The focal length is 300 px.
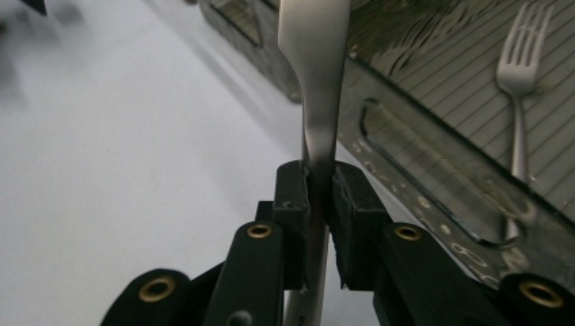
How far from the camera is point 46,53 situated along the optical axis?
28.7cm

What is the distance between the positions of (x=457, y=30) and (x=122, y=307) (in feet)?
0.915

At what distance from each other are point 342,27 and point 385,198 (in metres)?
0.119

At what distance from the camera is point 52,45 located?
292 millimetres

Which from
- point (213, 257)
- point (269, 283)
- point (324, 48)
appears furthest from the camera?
point (213, 257)

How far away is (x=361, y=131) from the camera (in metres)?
0.160

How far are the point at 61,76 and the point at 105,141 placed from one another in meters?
0.101

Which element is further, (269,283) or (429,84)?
(429,84)

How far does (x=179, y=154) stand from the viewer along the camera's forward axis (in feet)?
0.689

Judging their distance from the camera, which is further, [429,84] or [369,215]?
[429,84]

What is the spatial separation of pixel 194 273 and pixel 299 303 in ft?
0.300

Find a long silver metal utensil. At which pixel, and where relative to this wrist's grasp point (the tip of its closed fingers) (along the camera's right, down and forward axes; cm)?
[315, 82], offset (0.0, -3.3, -2.3)

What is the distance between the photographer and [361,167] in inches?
7.40

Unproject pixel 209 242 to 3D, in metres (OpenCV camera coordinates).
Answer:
(-0.046, 0.047, 0.177)

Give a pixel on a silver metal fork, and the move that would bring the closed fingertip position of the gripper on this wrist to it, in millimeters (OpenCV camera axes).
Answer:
(520, 87), offset (151, -61, 88)

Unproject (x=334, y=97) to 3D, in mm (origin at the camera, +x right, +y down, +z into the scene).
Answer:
(15, -21, 91)

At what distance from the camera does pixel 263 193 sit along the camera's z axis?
18.7cm

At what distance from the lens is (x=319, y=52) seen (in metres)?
0.086

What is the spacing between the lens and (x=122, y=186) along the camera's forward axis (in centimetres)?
20.3
